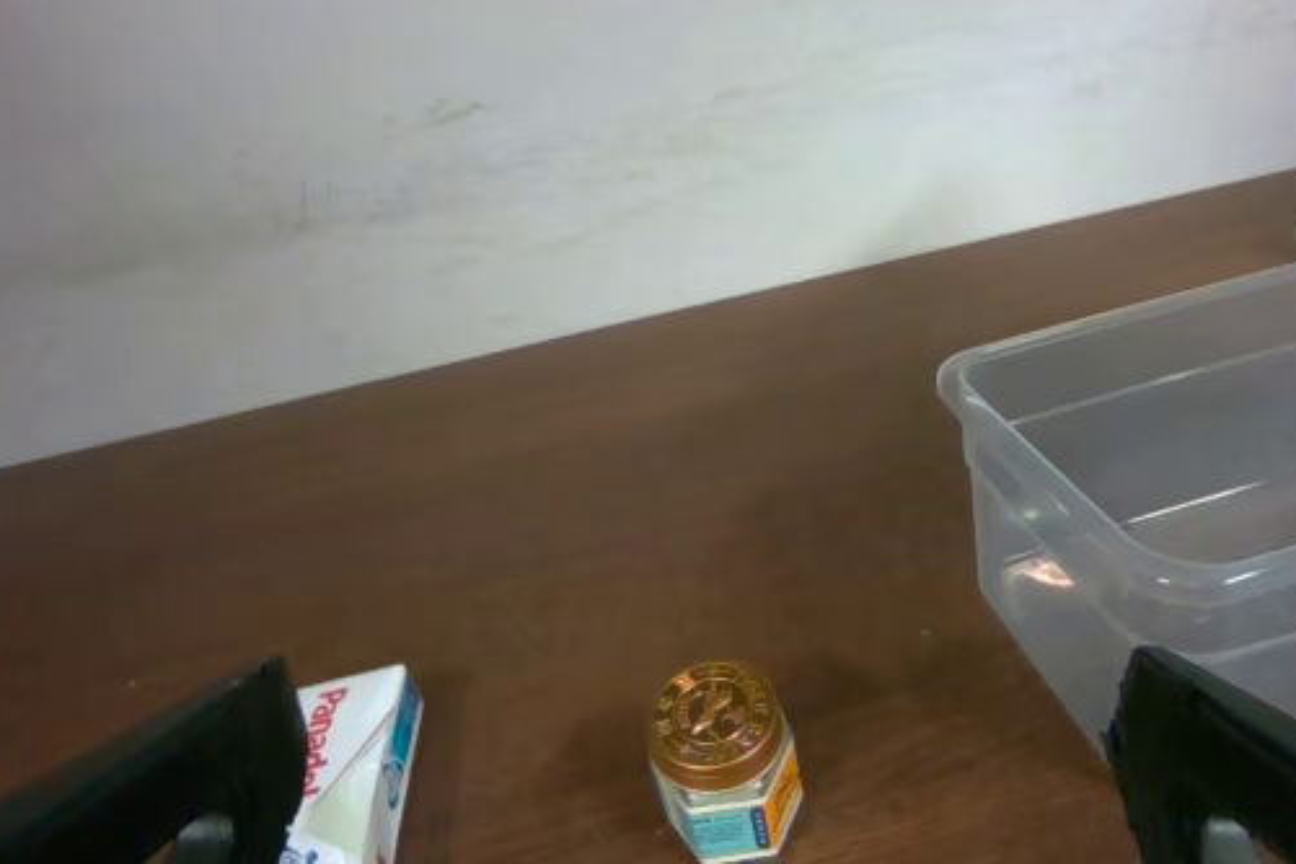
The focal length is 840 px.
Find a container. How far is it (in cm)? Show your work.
Pixel: (723, 738)
Endpoints: (656, 774), (793, 749)
Size in the image = sqrt((793 - 656)**2 + (774 - 749)**2) = 139 px
Physical size ~ 4.0 cm
Depth = focal length * physical size / size in the image = 840 * 4.0 / 139 = 24.2 cm
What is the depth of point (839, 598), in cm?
34.5
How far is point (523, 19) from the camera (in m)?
0.531
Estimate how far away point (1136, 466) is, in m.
0.336
